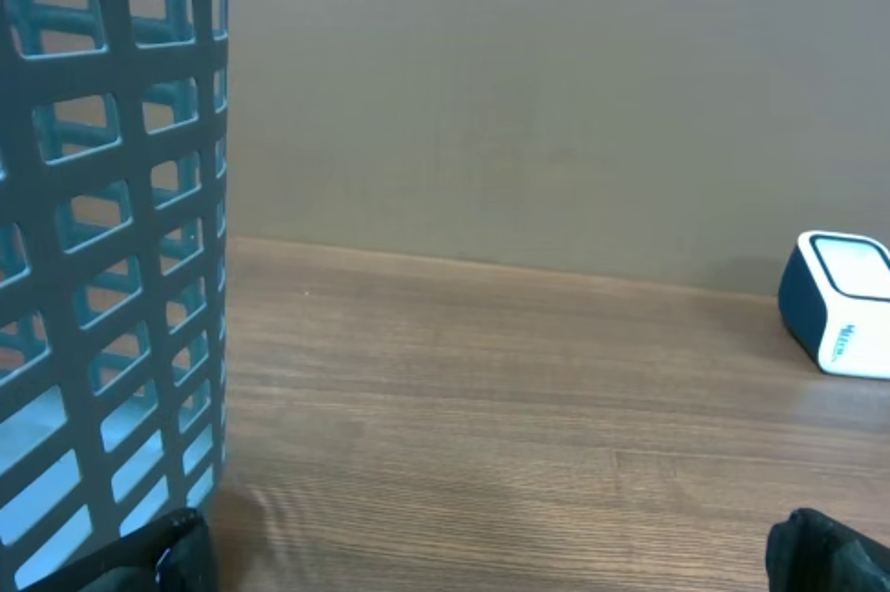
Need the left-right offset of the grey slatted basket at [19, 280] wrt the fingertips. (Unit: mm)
My estimate is 110 mm to the left.
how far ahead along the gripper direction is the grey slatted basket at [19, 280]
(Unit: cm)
Still 5.5 cm.
